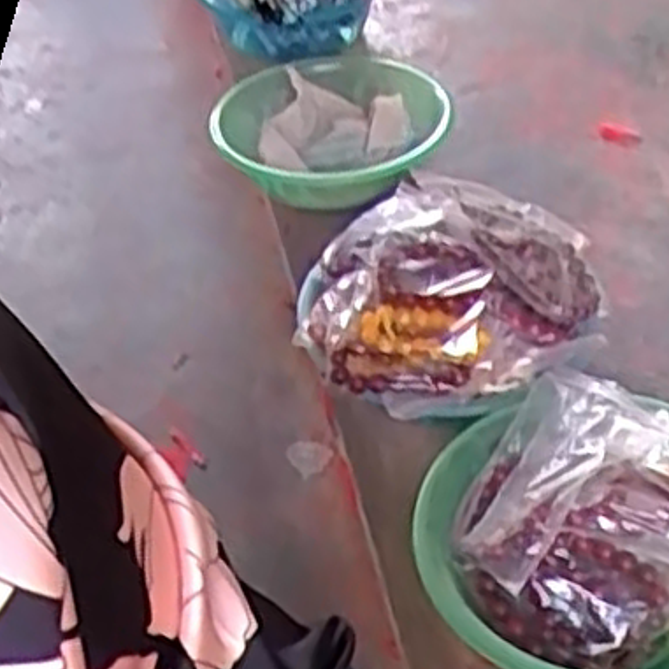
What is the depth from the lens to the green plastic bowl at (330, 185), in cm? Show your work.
Edges: (212, 146), (454, 112)
Real size across the line of sight ≈ 26.0 cm
Apparent size = √((454 - 212)² + (146 - 112)²) = 244 px
Focal length ≈ 1120 px
Distance from the camera = focal length × real size / apparent size = 1120 × 26.0 / 244 = 119.3 cm
